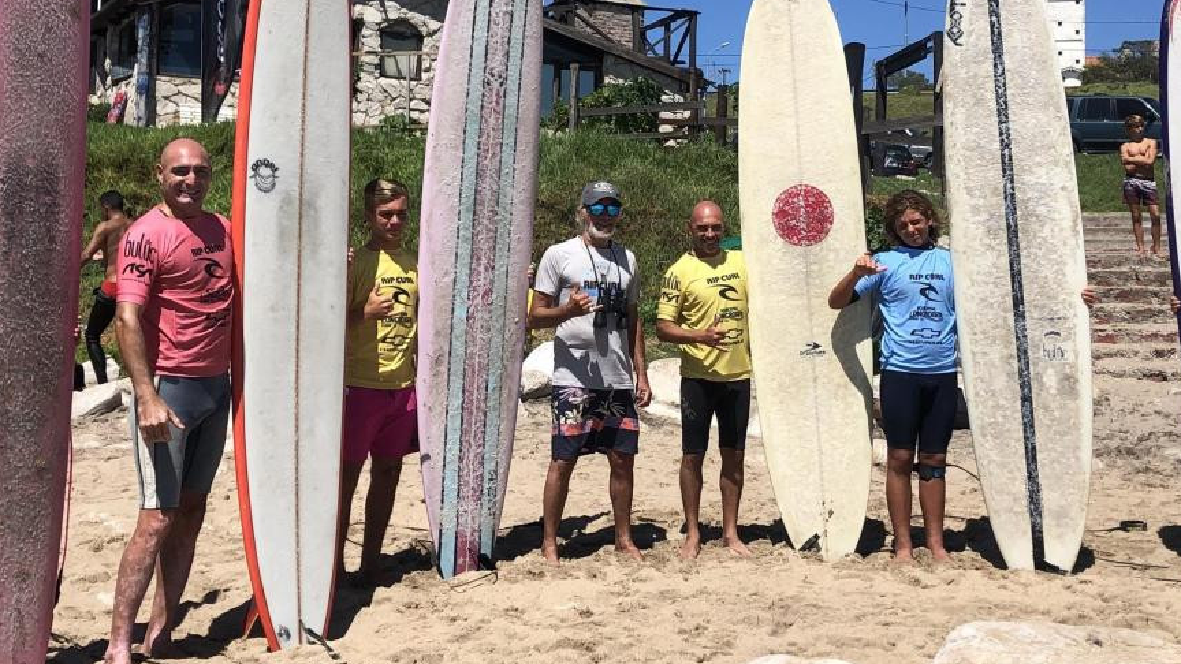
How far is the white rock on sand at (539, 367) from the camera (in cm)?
784.0
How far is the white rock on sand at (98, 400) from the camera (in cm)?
748.8
